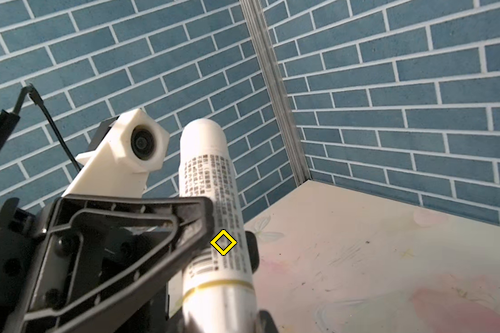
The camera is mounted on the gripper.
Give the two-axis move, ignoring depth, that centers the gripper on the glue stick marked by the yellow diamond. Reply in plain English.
0.003 metres right and 0.013 metres up should do it.
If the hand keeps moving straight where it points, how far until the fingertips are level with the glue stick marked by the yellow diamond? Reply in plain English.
Approximately 0.021 metres.
